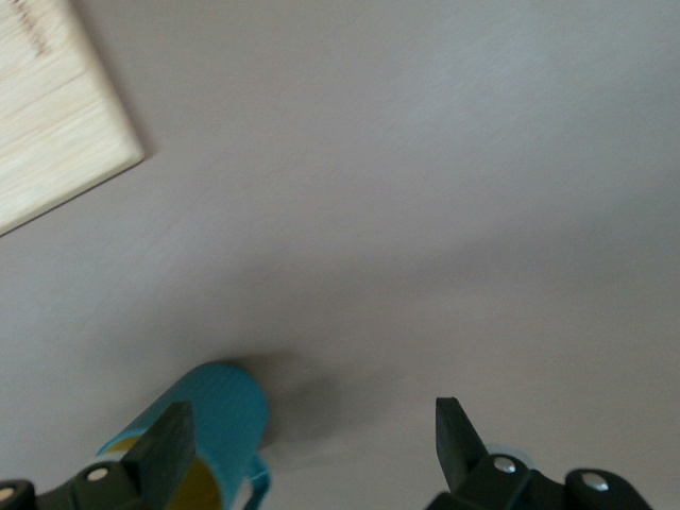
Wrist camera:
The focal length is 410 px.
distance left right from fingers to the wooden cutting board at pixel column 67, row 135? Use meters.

left by 0.175 meters

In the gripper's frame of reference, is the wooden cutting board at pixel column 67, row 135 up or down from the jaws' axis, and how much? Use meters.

up by 0.128 meters

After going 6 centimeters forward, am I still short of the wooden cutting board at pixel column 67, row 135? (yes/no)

yes

